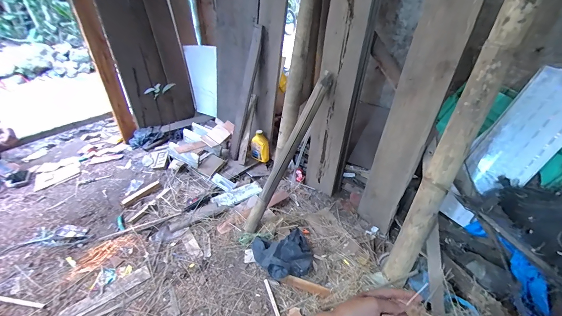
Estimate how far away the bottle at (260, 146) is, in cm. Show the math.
Endpoints: (260, 129), (262, 162)
Physical size ≈ 20.4 cm
Size in pixels = √((262 − 260)² + (162 − 129)²) = 33 px
Focal length ≈ 250 px
Distance from the camera = focal length × physical size / size in pixels = 250 × 20.4 / 33 = 154.5 cm
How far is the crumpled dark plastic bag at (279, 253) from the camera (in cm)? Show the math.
Endpoints: (256, 261), (311, 249)
Physical size ≈ 23.7 cm
Size in pixels = √((311 − 256)² + (261 − 249)²) = 56 px
Distance from the camera = focal length × physical size / size in pixels = 250 × 23.7 / 56 = 105.8 cm
